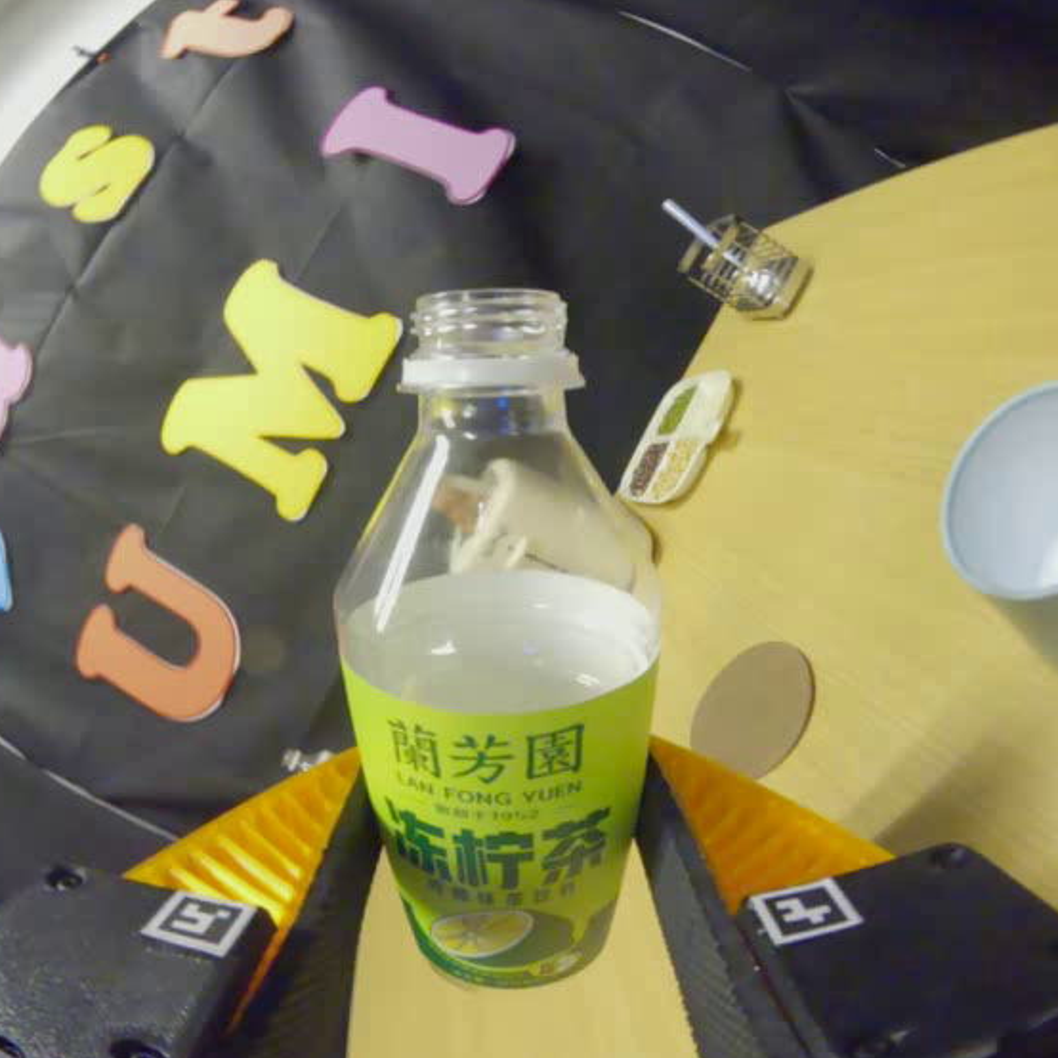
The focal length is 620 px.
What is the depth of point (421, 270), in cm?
77.2
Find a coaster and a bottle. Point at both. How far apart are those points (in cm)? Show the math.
Coaster: at (761, 699), depth ≈ 29.9 cm
Bottle: at (497, 598), depth ≈ 9.5 cm
Offset in the image plane ≈ 17.5 cm
Depth offset = 29.9 − 9.5 = 20.4 cm
Straight-line distance = √(offset in the image plane² + depth offset²) = √(17.5² + 20.4²) = 26.9 cm
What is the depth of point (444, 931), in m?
0.105
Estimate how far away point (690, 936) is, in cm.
6.9
